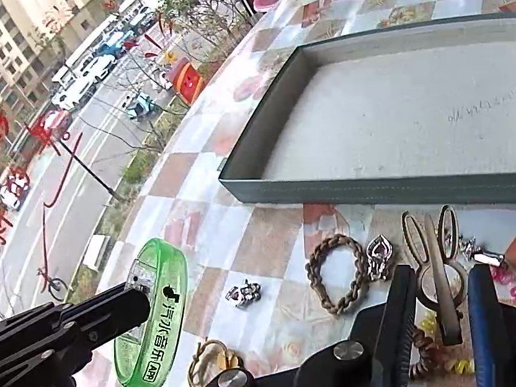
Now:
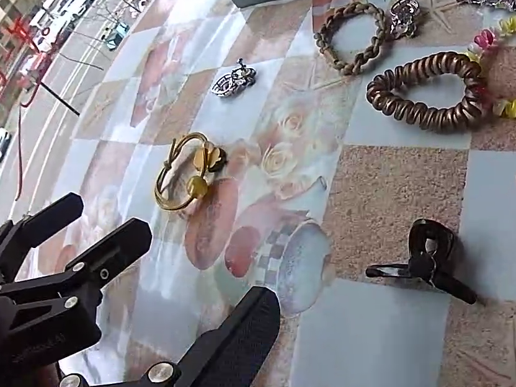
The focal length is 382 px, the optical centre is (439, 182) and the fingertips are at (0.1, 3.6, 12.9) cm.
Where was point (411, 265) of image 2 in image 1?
out of view
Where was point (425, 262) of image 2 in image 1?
out of view
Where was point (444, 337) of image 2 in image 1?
out of view
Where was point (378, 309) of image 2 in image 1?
out of view
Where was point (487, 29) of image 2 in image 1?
[447, 285]
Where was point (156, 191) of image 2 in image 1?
[189, 376]
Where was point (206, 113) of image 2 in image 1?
[222, 316]
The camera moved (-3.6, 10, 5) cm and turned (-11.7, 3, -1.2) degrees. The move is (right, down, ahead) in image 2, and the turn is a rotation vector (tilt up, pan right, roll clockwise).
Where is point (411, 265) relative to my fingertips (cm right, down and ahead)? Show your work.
In image 1: out of view, so can't triangulate
Depth by eye ~ 14.0 cm
Right of the camera = (x - centre x) * depth / focal length = (411 - 439) * 14.0 / 382 = -1.0 cm
Down from the camera = (y - centre y) * depth / focal length = (265 - 182) * 14.0 / 382 = 3.0 cm
Offset = (right, down, depth) - fingertips = (-1.0, 3.0, 14.0) - (0.1, 3.6, 12.9) = (-1.1, -0.6, 1.1) cm
If I closed now, would that point be between the fingertips? maybe
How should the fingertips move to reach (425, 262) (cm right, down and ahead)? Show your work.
In image 1: out of view, so can't triangulate
Depth by eye ~ 14.0 cm
Right of the camera = (x - centre x) * depth / focal length = (425 - 439) * 14.0 / 382 = -0.5 cm
Down from the camera = (y - centre y) * depth / focal length = (262 - 182) * 14.0 / 382 = 2.9 cm
Offset = (right, down, depth) - fingertips = (-0.5, 2.9, 14.0) - (0.1, 3.6, 12.9) = (-0.6, -0.7, 1.1) cm
If I closed now, would that point be between the fingertips? maybe
